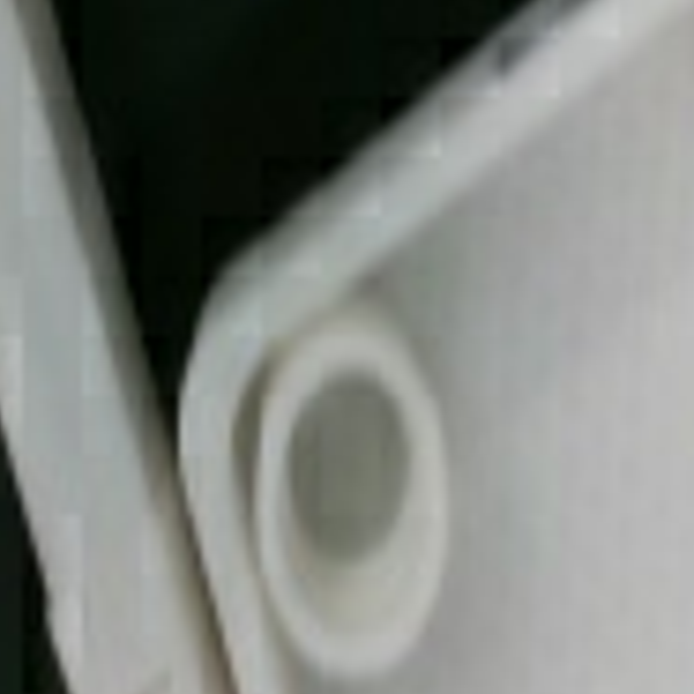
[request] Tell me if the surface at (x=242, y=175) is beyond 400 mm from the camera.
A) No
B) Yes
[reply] A
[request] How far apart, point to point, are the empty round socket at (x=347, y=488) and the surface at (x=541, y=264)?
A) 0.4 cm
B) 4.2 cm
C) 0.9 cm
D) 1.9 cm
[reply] B
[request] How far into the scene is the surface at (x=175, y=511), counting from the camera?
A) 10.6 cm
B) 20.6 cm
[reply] B
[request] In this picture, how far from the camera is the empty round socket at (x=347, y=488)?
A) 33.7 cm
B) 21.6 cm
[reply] B
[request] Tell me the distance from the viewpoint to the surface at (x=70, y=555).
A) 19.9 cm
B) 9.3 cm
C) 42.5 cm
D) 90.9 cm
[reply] A
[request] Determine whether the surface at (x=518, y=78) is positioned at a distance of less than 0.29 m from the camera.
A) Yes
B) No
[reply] A
